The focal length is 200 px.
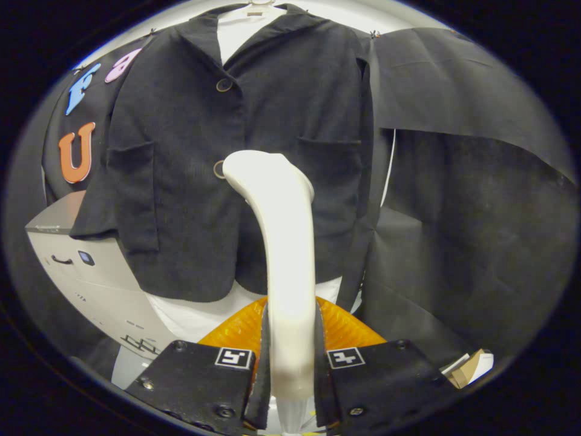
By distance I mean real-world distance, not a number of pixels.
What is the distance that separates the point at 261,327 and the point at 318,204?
0.167m

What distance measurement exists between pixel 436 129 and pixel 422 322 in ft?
2.919

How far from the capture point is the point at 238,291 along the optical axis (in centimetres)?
24.1

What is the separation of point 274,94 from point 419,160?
63.5 centimetres

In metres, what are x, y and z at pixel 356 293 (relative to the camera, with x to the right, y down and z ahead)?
(0.362, 0.478, 0.951)

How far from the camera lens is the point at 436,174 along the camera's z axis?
1.694 ft

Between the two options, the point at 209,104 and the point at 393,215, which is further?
the point at 393,215

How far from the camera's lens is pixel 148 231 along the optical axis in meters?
0.188

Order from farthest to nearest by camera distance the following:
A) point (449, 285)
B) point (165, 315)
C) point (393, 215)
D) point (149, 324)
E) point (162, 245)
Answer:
point (393, 215) > point (449, 285) > point (149, 324) > point (165, 315) > point (162, 245)

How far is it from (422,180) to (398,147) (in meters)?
0.186

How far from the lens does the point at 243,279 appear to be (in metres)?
0.232

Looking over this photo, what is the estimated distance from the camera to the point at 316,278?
0.845 ft

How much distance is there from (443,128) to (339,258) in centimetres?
57.1

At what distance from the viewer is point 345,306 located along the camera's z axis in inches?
38.84

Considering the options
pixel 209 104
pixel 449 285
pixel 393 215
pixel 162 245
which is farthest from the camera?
pixel 393 215

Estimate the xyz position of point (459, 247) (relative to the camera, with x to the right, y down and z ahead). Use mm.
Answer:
(572, 112, 466)

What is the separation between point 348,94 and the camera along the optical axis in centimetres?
19.4

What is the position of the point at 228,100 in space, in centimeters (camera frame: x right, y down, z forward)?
(-7.0, -15.1, 17.1)

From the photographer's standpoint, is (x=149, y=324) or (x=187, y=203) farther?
(x=149, y=324)

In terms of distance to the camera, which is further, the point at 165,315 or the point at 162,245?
the point at 165,315

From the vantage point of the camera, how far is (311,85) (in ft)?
0.600

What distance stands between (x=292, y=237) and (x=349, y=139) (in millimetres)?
164

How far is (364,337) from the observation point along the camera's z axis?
77 millimetres
